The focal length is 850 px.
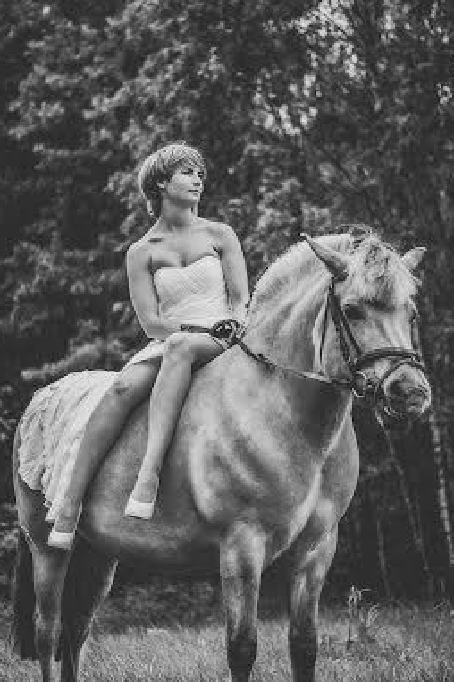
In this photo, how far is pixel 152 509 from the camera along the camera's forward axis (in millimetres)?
4287

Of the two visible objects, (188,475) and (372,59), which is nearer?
(188,475)

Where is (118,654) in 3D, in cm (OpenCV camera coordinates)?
(-92, 266, 725)

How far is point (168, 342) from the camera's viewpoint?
4.41m

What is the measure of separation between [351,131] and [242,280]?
671cm

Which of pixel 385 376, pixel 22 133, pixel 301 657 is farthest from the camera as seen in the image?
pixel 22 133

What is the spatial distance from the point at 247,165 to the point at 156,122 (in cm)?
157

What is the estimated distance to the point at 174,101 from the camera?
38.0 feet

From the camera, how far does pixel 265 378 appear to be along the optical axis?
13.8ft

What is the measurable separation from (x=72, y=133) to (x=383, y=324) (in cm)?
1511

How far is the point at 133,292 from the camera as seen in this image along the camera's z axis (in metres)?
4.72

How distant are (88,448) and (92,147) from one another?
12878mm

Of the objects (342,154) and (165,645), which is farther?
(342,154)

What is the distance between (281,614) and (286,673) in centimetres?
619

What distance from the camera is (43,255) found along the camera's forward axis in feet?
54.2

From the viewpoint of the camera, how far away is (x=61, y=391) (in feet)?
18.4

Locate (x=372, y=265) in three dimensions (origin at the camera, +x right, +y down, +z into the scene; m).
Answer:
(0.64, -0.33, 3.73)

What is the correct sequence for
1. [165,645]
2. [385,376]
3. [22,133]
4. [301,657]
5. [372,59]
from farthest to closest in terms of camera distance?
1. [22,133]
2. [372,59]
3. [165,645]
4. [301,657]
5. [385,376]

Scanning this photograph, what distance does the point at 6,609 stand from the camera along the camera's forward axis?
45.1 ft

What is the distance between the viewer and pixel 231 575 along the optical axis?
3.98 meters

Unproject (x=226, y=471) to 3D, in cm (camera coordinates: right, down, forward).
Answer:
(-1, 63, 410)

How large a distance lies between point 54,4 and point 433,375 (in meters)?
12.4
